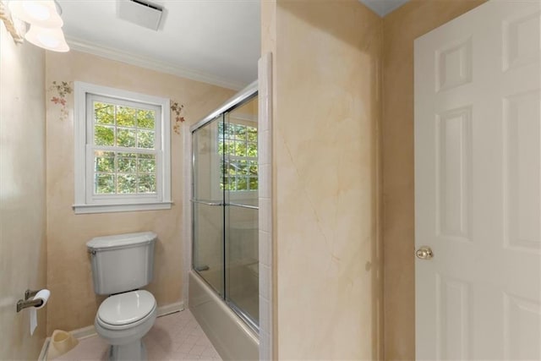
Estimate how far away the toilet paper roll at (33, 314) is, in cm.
111.4
